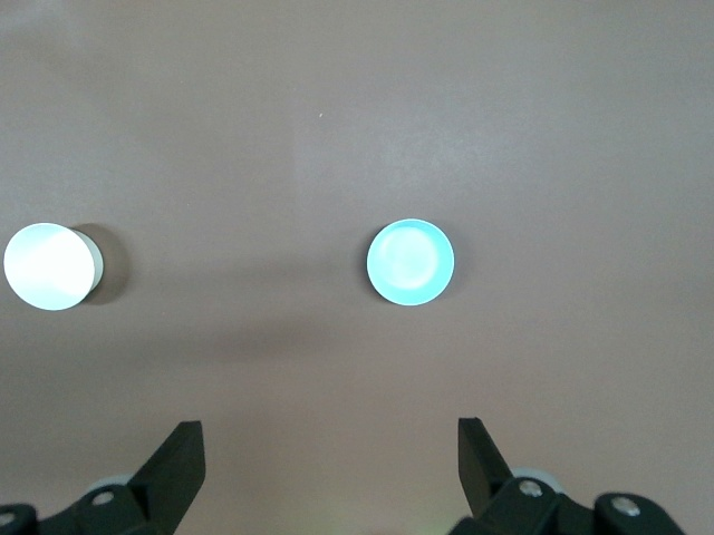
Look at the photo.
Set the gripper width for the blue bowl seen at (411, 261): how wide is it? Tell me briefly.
The blue bowl seen at (411, 261) measures 12.3cm across.

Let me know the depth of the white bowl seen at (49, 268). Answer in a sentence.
The range from the camera to the white bowl seen at (49, 268) is 59.7cm.

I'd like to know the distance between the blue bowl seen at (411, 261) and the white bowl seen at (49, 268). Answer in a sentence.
Measured point to point, the blue bowl seen at (411, 261) and the white bowl seen at (49, 268) are 50.7cm apart.

